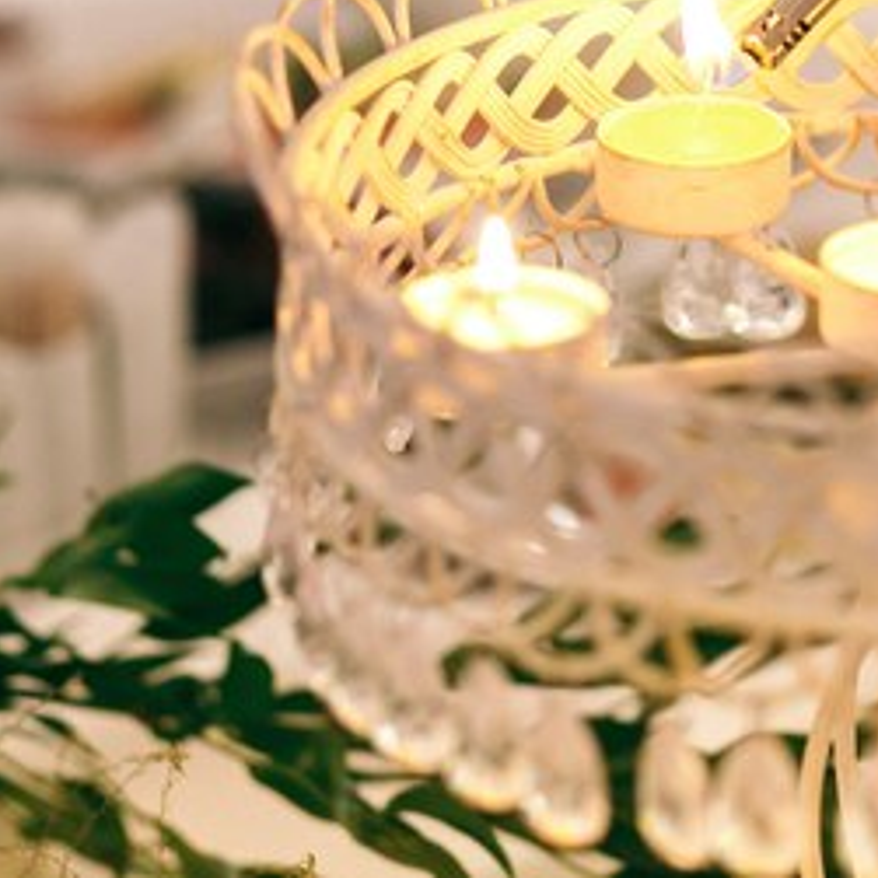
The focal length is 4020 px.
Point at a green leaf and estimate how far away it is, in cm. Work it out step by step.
Pixel: (155, 557)
Endpoints: (15, 582), (257, 578)
Span in the image = sqrt((257 - 15)^2 + (582 - 578)^2) = 242 px
True span: about 5.0 cm
Depth = focal length * true span / span in the image = 4020 * 5.0 / 242 = 83.1 cm
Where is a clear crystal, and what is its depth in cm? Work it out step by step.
Pixel: (491, 739)
Endpoints: (484, 662), (494, 809)
Span in the image = sqrt((494 - 484)^2 + (809 - 662)^2) = 147 px
True span: about 2.4 cm
Depth = focal length * true span / span in the image = 4020 * 2.4 / 147 = 65.6 cm
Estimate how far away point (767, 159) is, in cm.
76.4
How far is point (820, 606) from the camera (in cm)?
64.5
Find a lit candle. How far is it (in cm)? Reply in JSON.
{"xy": [694, 141], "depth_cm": 78.2}
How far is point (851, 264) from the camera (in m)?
0.753
